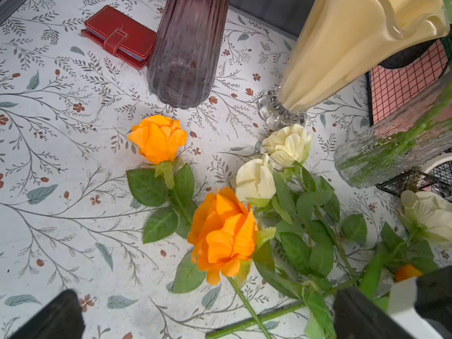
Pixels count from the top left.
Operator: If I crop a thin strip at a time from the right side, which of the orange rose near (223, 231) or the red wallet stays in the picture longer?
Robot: The red wallet
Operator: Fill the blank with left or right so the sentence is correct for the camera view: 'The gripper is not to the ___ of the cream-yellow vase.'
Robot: Right
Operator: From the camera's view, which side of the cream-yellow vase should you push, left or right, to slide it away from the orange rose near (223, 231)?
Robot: Left
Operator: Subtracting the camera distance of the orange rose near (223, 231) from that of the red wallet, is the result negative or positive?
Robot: Positive
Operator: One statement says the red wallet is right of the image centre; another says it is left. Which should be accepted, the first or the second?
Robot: The second
